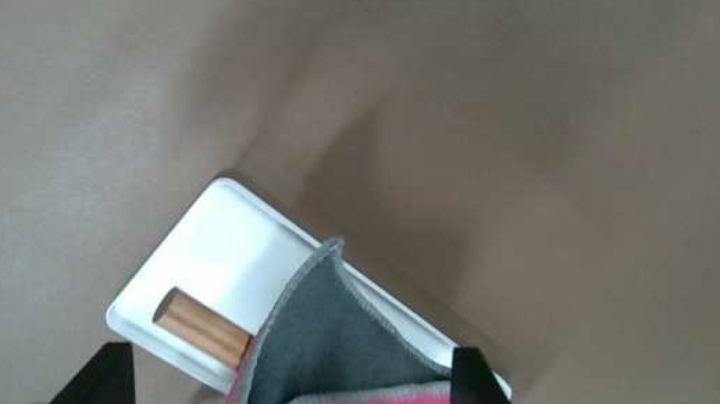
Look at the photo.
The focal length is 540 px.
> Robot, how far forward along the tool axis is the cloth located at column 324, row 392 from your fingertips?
3.8 cm
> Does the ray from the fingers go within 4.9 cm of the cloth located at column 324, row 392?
Yes
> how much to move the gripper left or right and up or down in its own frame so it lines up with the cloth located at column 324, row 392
0.9 cm to the right and 2.4 cm down
